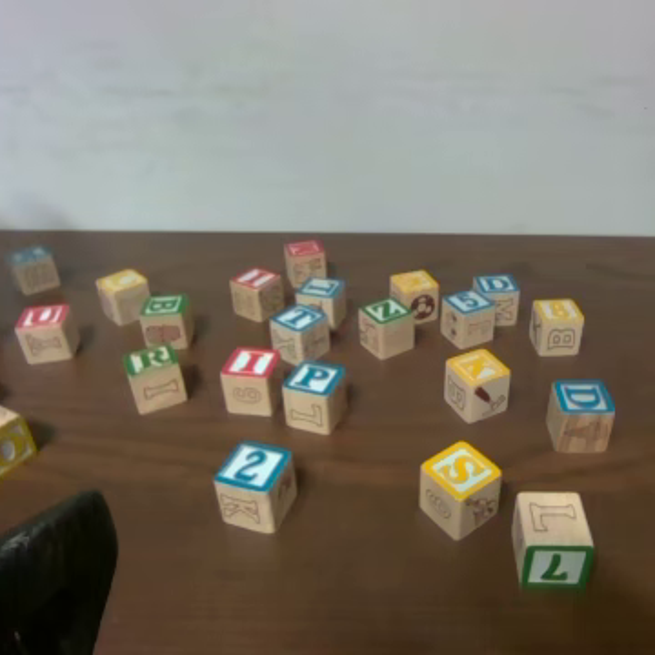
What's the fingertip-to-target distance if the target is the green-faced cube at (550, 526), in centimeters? 18.4 centimeters
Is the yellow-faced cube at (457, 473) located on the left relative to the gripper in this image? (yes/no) no
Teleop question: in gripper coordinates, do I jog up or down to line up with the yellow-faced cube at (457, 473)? down
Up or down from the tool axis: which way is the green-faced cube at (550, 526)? down
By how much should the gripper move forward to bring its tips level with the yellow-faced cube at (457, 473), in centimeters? 15.5 centimeters
